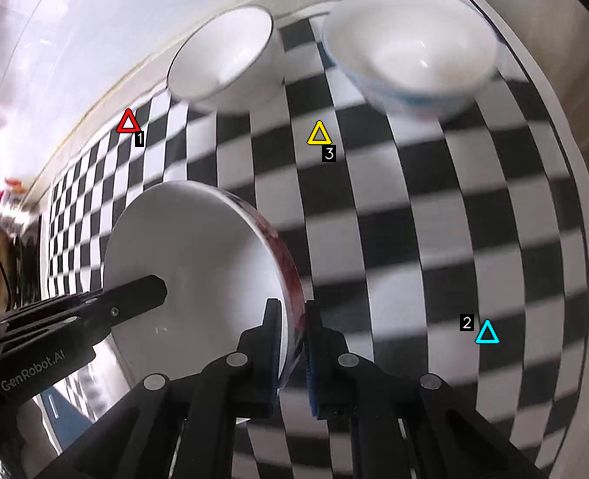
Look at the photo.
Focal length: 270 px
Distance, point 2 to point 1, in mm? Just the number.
486
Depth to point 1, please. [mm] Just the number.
319
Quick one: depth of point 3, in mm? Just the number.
203
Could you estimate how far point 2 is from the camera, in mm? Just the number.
144
